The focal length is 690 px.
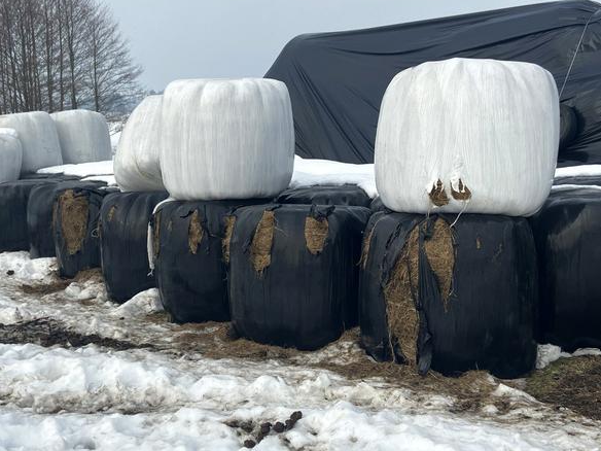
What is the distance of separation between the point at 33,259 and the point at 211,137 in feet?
9.63

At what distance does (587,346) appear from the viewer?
353 centimetres

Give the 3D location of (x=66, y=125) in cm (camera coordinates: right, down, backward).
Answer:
(-325, -139, -962)

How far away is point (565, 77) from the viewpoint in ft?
20.3

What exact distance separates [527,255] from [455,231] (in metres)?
0.39

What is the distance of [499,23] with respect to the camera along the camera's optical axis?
689 cm

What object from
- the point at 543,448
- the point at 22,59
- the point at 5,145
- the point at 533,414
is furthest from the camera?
the point at 22,59

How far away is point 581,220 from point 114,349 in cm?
264

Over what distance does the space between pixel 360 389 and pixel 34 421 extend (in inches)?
55.4

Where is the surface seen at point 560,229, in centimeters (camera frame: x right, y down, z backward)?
(131, 2, -347)

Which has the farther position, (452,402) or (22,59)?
(22,59)

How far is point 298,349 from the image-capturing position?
12.6 ft

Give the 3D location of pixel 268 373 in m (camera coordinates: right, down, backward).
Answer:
(-0.16, 0.74, -3.45)

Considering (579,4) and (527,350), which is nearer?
(527,350)

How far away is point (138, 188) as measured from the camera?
216 inches

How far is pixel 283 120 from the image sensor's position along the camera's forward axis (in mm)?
4616

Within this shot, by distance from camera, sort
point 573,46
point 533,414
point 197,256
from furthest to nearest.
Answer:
1. point 573,46
2. point 197,256
3. point 533,414

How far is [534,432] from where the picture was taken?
2649 millimetres

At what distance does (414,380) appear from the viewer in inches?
129

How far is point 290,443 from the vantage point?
260 centimetres

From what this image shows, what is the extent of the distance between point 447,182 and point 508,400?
1.03 meters

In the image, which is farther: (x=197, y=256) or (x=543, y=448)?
(x=197, y=256)

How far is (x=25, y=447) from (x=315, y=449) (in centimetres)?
112
